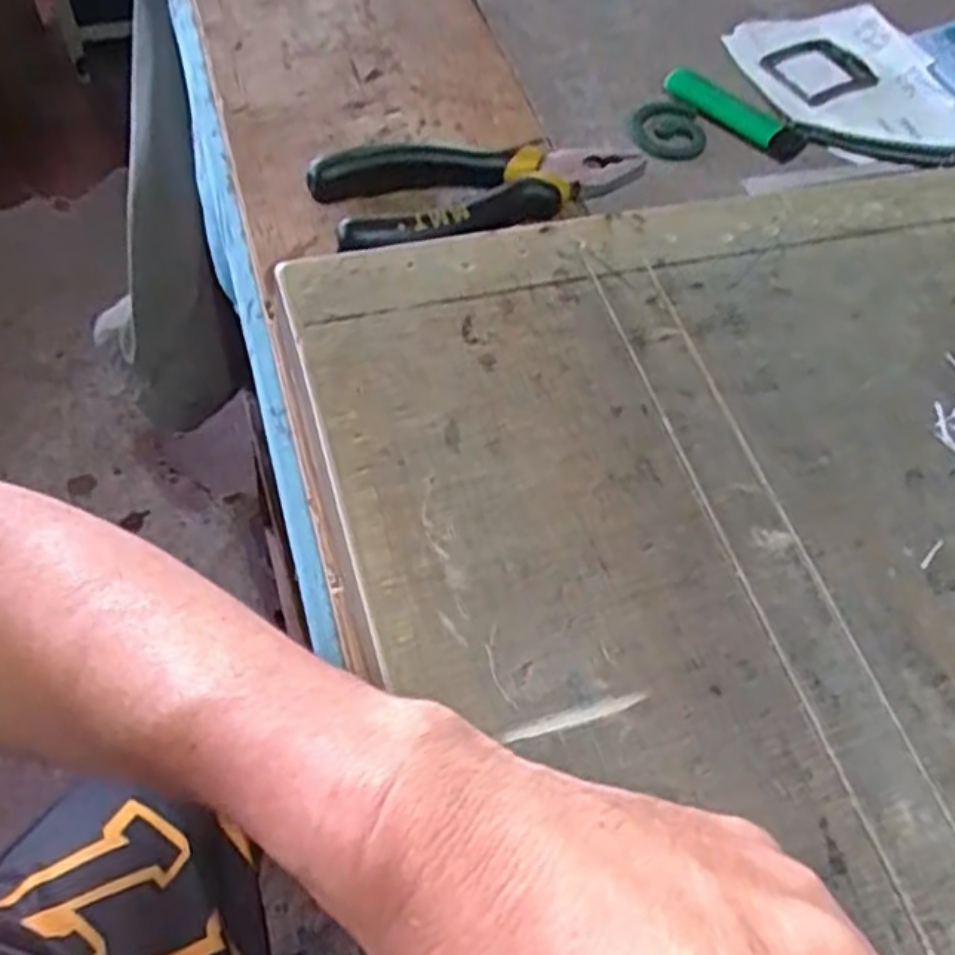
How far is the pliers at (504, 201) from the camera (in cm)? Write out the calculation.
Edges: (316, 202), (642, 153)
Physical span across the line of sight ~ 15.0 cm
Span in pixels = sqrt((642 - 316)**2 + (202 - 153)**2) = 330 px
Focal length ~ 880 px
Distance from the camera = focal length * physical span / span in pixels = 880 * 15.0 / 330 = 40.0 cm
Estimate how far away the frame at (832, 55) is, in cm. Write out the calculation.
Edges: (760, 60), (878, 80)
Physical span across the line of sight ~ 6.8 cm
Span in pixels = sqrt((878 - 760)**2 + (80 - 60)**2) = 120 px
Distance from the camera = focal length * physical span / span in pixels = 880 * 6.8 / 120 = 49.9 cm
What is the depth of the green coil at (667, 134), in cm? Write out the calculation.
Edges: (628, 130), (704, 130)
Physical span across the line of sight ~ 3.9 cm
Span in pixels = 704 - 628 = 76 px
Distance from the camera = focal length * physical span / span in pixels = 880 * 3.9 / 76 = 45.2 cm
